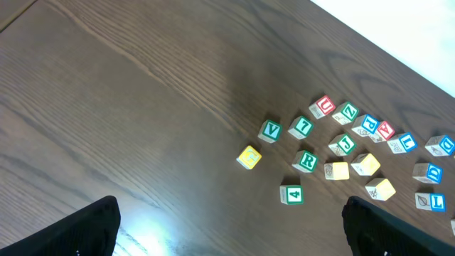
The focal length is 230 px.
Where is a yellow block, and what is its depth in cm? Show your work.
Pixel: (249, 156)
Edges: (242, 165), (255, 150)
Apparent size = sqrt((255 - 242)^2 + (165 - 150)^2) = 20 px
Real size ≈ 3.4 cm
Depth = focal length * real size / apparent size = 230 * 3.4 / 20 = 39.1 cm
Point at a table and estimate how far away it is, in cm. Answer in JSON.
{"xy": [242, 238], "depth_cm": 39.6}
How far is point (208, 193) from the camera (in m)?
0.40
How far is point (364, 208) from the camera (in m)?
0.08
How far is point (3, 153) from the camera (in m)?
0.38
